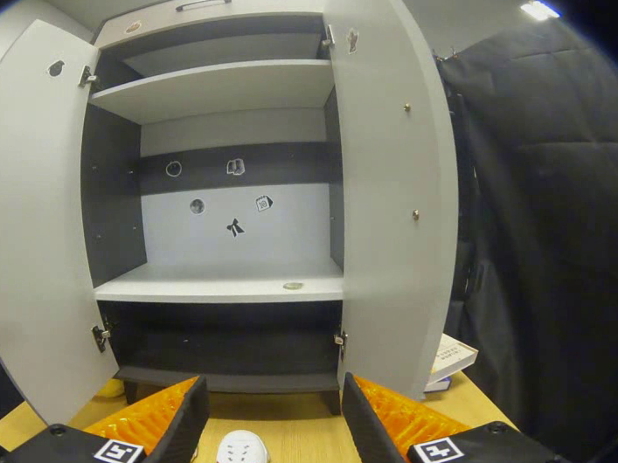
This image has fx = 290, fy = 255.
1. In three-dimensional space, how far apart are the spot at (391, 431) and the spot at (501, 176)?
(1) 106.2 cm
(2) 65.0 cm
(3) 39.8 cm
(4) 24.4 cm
1
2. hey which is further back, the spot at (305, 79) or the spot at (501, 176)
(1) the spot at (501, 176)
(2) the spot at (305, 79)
1
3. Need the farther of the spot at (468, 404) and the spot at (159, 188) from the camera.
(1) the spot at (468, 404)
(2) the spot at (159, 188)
2
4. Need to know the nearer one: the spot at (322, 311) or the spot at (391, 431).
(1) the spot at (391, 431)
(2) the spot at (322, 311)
1
